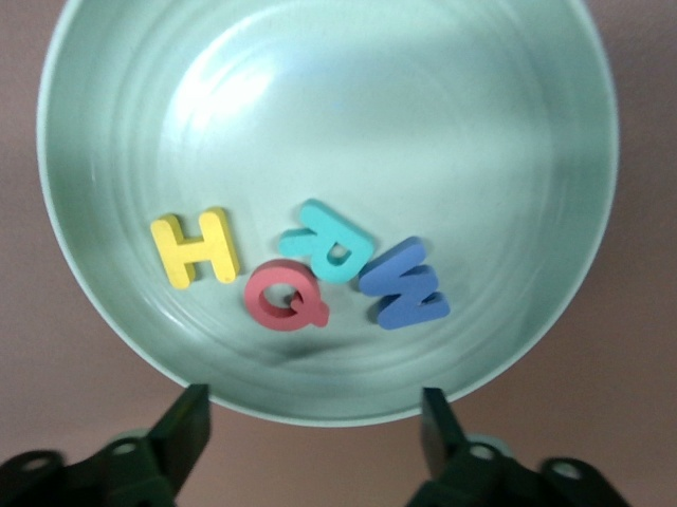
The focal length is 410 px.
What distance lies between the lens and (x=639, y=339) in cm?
19.7

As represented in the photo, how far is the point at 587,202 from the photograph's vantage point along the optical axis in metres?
0.145

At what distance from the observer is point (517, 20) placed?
0.427 feet

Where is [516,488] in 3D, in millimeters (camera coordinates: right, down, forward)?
(44, 58, 101)

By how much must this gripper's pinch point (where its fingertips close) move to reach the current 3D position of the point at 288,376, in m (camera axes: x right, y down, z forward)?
(-0.015, -0.006, 0.029)

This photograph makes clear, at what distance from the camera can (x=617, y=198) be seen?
0.169 metres

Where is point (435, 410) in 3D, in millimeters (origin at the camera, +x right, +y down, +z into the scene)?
(31, 50, 134)

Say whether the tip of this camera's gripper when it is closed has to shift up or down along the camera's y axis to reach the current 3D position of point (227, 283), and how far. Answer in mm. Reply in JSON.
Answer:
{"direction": "up", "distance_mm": 51}

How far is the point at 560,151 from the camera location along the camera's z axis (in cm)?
14.7

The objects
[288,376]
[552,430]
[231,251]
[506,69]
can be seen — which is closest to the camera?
[506,69]

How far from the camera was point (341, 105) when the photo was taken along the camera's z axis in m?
0.152

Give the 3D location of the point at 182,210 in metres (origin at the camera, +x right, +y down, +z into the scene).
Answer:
(-0.066, -0.019, 0.168)

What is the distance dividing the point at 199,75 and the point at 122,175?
0.049 m

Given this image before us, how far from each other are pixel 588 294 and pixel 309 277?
0.128 meters

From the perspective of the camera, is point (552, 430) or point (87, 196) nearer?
point (87, 196)

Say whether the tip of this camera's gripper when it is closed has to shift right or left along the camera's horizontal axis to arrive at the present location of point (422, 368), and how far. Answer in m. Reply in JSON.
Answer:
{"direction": "right", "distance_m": 0.047}

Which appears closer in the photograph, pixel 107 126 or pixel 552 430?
pixel 107 126

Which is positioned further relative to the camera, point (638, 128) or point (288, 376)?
point (288, 376)

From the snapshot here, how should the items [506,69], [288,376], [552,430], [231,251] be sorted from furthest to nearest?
[552,430]
[288,376]
[231,251]
[506,69]

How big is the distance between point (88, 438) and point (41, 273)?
10.2 cm

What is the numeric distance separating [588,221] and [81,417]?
26.0 centimetres

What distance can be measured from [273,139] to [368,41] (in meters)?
0.049

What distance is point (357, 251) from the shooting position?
16.7cm

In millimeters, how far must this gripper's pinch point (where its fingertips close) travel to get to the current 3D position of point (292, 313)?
44

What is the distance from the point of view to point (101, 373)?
0.206m

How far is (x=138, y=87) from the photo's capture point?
0.480 feet
